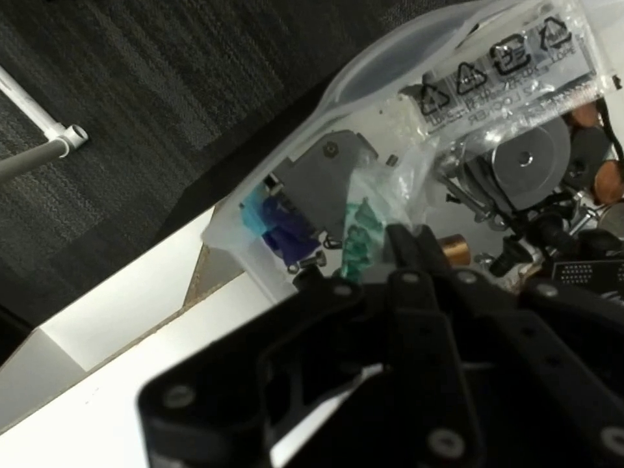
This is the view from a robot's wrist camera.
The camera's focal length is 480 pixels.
Which is closest to the camera between point (173,158) and point (424,257)? Answer: Point (424,257) sits closer.
Which is closest to the camera between point (362,220) and point (177,45)? Answer: Point (362,220) sits closer.
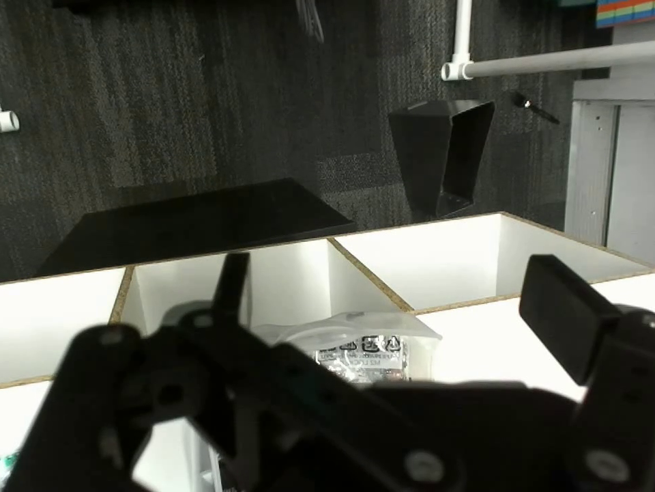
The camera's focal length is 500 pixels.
Which is closest to the camera between point (50,26) and point (458,77)? Answer: Point (50,26) sits closer.
Which is closest to the camera between point (308,379) and point (211,210)? Answer: Point (308,379) sits closer.
